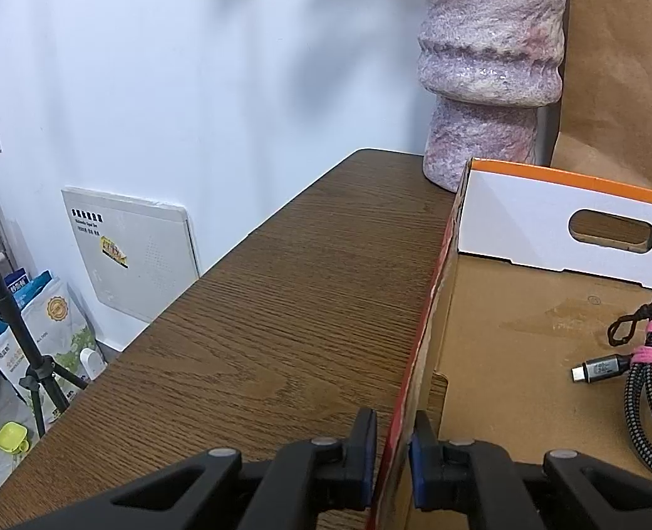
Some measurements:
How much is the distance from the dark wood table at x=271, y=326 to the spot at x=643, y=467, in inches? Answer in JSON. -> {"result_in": 8.9}
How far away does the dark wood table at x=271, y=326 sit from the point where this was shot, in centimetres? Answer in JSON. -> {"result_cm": 29.0}
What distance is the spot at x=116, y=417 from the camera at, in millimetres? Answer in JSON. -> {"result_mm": 234}
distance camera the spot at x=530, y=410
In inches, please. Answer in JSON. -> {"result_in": 8.5}
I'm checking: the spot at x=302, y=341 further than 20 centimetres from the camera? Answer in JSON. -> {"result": true}
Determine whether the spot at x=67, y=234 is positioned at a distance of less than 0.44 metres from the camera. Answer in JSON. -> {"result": false}
